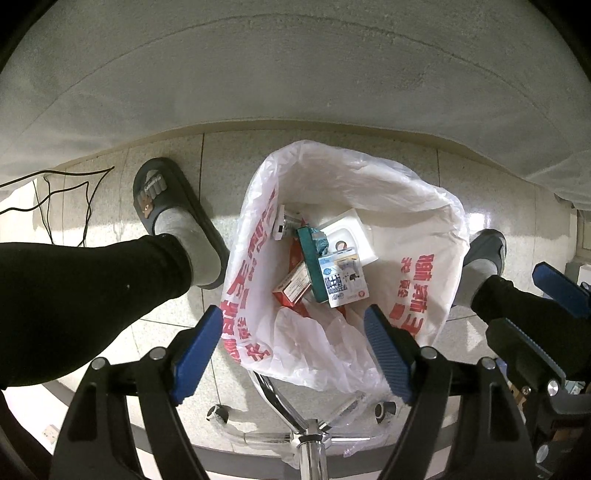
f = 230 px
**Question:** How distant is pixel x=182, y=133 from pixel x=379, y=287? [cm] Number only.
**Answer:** 46.1

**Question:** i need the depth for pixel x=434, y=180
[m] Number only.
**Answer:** 0.400

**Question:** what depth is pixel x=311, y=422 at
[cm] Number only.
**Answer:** 34.0

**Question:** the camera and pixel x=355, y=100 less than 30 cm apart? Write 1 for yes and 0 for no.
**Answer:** 1

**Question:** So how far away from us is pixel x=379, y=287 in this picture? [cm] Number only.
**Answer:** 34.1

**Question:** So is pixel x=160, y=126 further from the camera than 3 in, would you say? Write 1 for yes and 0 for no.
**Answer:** 1

